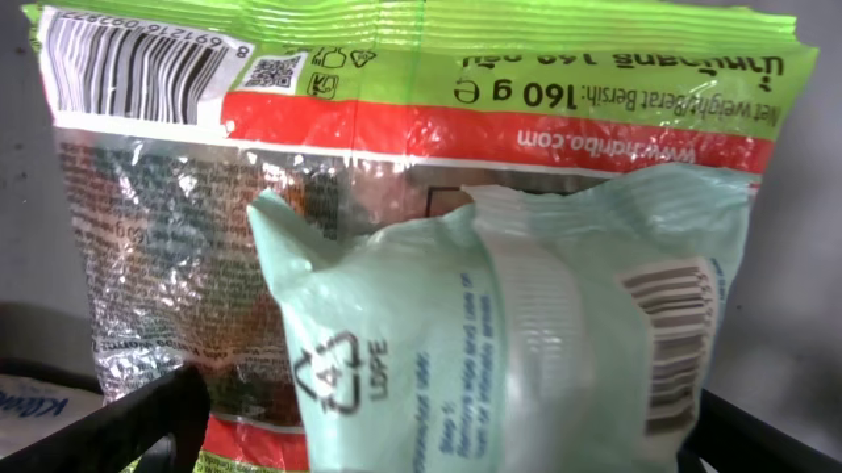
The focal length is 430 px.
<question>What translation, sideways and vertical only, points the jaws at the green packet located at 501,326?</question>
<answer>12 millimetres right and 36 millimetres up, roughly.</answer>
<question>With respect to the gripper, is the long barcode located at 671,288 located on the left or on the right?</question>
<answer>The long barcode located at 671,288? right.</answer>
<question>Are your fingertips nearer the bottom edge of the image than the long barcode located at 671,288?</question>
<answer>Yes.</answer>
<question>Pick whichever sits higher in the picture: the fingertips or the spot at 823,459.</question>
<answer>In the picture, the fingertips appear higher than the spot at 823,459.</answer>
